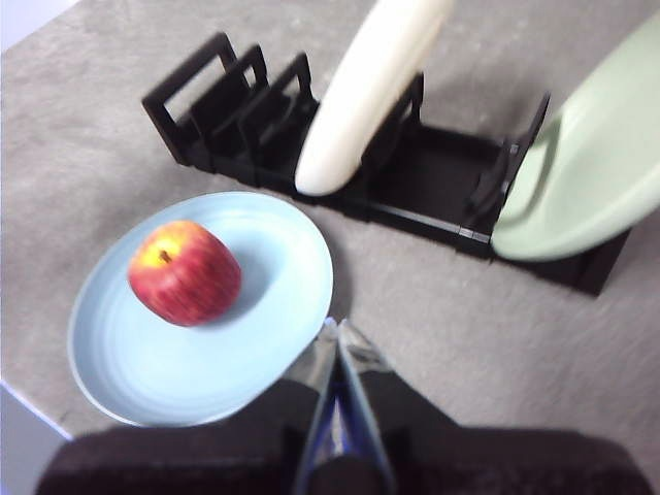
point <18, 199> depth (from camera): 48.0 cm.
point <231, 104> distance from viewpoint: 45.2 cm.
real distance the blue plate at pixel <257, 320> to point <6, 358>: 20.5 cm.
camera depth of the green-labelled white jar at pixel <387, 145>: Not in the image.
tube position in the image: Tube not visible.
